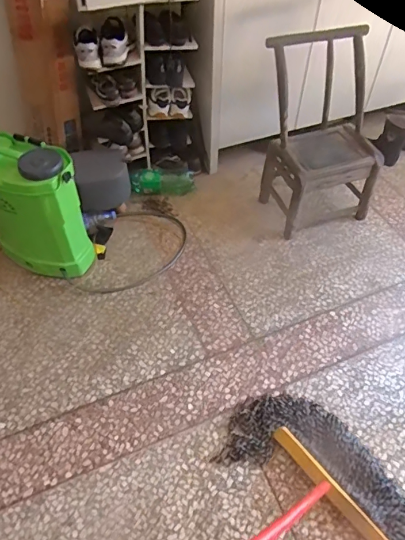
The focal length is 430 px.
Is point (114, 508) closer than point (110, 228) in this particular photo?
Yes

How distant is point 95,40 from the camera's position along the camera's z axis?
1326 millimetres

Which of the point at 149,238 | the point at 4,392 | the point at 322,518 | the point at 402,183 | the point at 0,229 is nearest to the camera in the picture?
the point at 322,518

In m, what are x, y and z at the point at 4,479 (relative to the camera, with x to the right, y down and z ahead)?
(-0.513, 0.544, 1.125)

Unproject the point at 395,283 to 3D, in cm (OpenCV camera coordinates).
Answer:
(68.6, 4.8, 154.1)

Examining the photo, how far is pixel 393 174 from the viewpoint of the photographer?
1872mm

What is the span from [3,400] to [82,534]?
43.5 cm

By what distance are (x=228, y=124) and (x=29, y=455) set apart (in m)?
1.334

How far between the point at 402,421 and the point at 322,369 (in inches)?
10.12

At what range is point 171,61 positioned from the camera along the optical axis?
57.17 inches

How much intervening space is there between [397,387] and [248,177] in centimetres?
98.6

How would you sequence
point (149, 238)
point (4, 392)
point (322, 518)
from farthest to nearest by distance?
1. point (149, 238)
2. point (4, 392)
3. point (322, 518)

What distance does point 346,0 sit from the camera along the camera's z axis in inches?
60.59

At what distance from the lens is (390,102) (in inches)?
77.16

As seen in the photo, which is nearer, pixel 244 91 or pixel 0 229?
pixel 0 229

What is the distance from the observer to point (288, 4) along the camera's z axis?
1485mm

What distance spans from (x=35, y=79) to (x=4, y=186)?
0.433 meters

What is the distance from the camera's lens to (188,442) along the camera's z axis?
3.906 ft

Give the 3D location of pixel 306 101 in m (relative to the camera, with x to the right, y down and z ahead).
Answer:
(0.417, -0.676, 1.741)

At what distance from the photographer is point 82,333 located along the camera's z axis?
138.8cm

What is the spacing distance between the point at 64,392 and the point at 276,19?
141.8cm

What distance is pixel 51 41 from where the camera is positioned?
1318 mm

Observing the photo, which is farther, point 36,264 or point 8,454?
point 36,264
